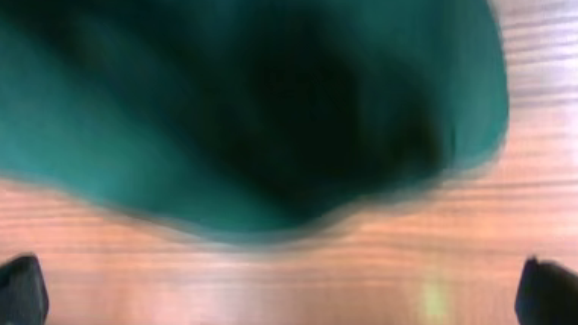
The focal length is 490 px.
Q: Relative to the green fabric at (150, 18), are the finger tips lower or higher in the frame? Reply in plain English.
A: The finger tips are lower in the frame.
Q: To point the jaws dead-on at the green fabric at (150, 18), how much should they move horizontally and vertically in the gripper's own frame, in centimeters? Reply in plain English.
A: 5 centimeters left and 2 centimeters up, then it's aligned.
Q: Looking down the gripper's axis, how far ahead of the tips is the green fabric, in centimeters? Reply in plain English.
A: About 10 centimeters along the axis.
